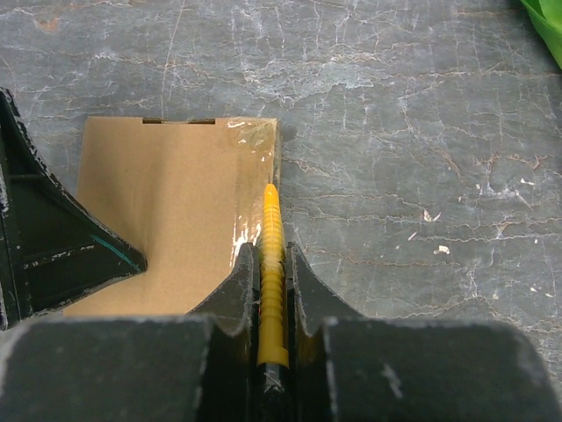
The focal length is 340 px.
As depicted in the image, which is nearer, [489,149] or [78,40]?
[489,149]

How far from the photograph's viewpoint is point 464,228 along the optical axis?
0.238 metres

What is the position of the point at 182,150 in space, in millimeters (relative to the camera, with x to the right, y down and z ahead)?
(-63, -39, 222)

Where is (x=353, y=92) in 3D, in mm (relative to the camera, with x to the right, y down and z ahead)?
(55, -88, 254)

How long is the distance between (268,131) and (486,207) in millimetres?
162

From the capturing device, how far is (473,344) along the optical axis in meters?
0.039

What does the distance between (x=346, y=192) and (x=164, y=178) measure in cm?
12.5

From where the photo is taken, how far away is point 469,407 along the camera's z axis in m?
0.037

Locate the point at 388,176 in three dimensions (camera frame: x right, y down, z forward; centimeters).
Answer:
(7.8, -2.5, 24.6)

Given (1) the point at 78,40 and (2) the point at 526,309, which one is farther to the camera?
(1) the point at 78,40

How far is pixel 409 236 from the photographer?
0.240 meters

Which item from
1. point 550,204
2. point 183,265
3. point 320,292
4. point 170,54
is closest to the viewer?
point 320,292

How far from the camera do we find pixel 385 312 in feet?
0.772

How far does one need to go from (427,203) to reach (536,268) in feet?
0.279

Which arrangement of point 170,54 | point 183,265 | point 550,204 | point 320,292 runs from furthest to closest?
point 170,54
point 550,204
point 183,265
point 320,292

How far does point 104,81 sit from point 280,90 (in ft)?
0.454

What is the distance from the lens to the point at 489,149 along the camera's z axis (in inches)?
9.59

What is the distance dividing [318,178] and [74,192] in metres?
0.183

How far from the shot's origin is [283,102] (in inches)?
10.09

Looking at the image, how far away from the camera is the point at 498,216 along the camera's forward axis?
0.238 m

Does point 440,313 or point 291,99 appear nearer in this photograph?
point 440,313

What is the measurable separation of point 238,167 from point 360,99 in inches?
4.25

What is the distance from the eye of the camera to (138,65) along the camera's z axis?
0.267 meters
